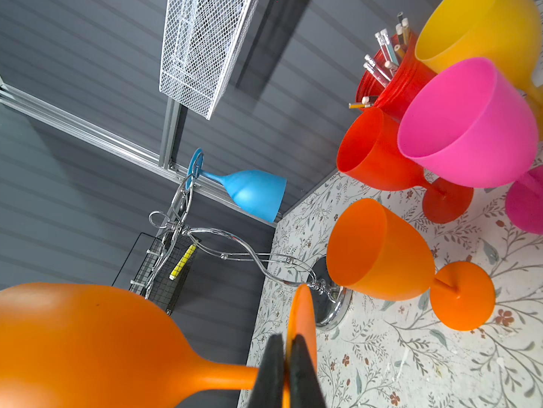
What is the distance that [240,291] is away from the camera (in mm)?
885

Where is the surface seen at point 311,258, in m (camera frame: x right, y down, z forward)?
(0.105, 0.131, 0.644)

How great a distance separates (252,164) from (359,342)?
1.915ft

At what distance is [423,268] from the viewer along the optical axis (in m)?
0.220

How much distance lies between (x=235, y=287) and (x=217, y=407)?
317 mm

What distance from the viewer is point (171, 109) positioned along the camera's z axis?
2.255 ft

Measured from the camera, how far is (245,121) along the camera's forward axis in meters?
0.696

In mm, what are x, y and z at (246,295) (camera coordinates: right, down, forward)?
(-85, 299, 888)

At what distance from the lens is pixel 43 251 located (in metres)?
0.708

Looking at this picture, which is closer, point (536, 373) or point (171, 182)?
point (536, 373)

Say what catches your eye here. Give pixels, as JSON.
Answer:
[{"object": "orange wine glass", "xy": [58, 355]}]

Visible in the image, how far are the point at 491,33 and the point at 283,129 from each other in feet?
1.694

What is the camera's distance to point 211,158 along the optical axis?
2.812ft

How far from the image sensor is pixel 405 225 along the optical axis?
0.222 metres

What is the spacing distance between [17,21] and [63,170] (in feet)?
1.157

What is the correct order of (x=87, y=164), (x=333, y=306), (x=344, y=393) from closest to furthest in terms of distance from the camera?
1. (x=344, y=393)
2. (x=333, y=306)
3. (x=87, y=164)

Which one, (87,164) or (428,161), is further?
(87,164)

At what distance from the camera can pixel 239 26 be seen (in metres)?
0.375
